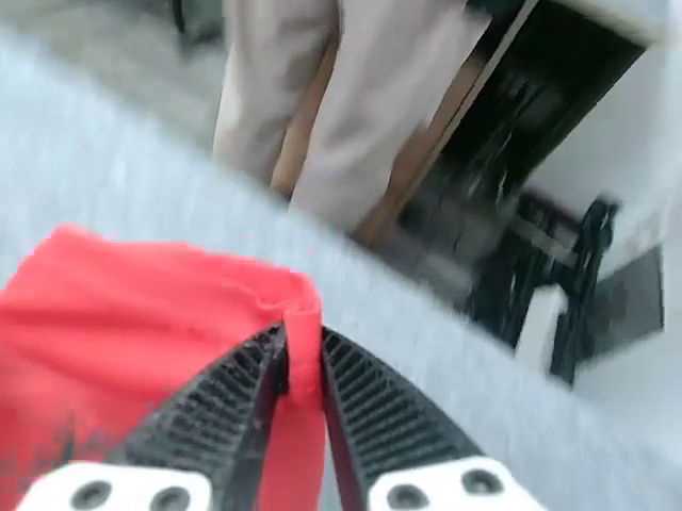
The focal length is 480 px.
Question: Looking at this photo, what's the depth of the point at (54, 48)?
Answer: 54.5 inches.

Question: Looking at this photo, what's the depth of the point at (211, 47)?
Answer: 61.5 inches.

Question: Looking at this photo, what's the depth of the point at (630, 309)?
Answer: 36.7 inches.

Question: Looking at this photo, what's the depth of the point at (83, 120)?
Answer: 15.7 inches.

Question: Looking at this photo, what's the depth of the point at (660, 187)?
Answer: 46.4 inches.

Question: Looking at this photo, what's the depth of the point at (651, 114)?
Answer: 45.4 inches.

